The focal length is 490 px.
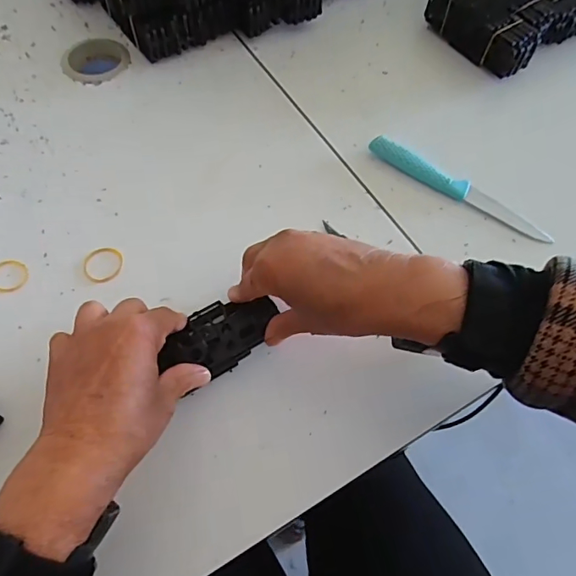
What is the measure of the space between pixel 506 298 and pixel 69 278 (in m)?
0.326

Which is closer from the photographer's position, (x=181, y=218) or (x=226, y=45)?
(x=181, y=218)

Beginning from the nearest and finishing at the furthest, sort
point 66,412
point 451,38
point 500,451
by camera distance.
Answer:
1. point 66,412
2. point 451,38
3. point 500,451

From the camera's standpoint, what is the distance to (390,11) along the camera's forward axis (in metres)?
0.598

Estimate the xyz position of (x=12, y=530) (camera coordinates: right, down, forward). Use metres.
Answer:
(-0.121, 0.107, 0.217)

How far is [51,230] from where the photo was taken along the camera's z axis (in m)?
0.425

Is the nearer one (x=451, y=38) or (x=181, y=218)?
(x=181, y=218)

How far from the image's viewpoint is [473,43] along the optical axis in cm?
53.9

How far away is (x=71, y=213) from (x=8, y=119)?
0.467ft

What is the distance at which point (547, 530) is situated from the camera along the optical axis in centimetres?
103.0

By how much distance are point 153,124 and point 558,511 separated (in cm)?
106.5

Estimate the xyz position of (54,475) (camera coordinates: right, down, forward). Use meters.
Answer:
(-0.110, 0.089, 0.233)

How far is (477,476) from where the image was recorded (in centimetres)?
114.6

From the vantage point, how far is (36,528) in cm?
21.9

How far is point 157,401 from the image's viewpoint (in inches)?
11.06

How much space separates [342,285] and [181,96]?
12.94 inches

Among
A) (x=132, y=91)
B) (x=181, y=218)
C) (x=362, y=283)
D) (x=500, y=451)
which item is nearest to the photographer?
(x=362, y=283)

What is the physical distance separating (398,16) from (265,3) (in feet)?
0.549

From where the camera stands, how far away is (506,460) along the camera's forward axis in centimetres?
110.0

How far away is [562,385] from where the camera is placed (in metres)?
0.245

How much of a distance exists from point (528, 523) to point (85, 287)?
1.074 metres

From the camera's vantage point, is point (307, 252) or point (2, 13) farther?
point (2, 13)

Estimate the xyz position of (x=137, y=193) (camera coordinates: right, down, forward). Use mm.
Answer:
(-136, -85, 446)
